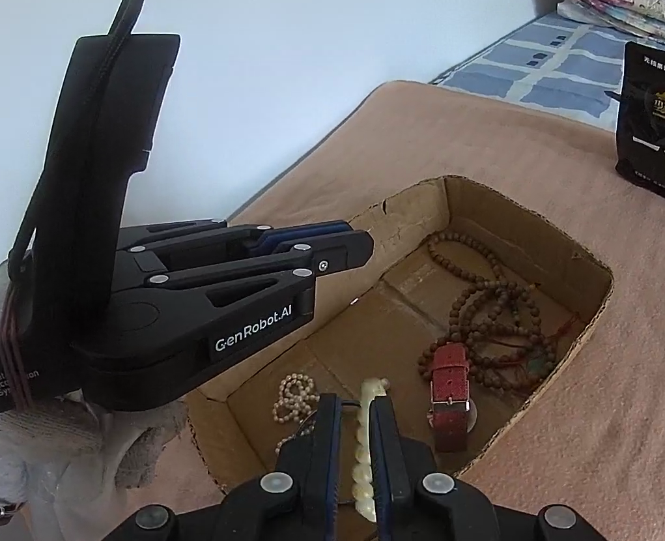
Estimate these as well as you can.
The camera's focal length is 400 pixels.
**Question:** 20 centimetres — is the surface at (282,391) closer than that to the camera? Answer yes or no.
**Answer:** No

**Question:** Compare the red leather-strap wristwatch at (449,390) with the surface at (397,70): which one is closer to the camera?
**Answer:** The red leather-strap wristwatch at (449,390)

**Question:** Quick one: depth of the surface at (288,281)?
**Answer:** 13.3 centimetres

**Question:** What's the distance to the surface at (182,185) from the camera position?
**Answer:** 41.9 centimetres

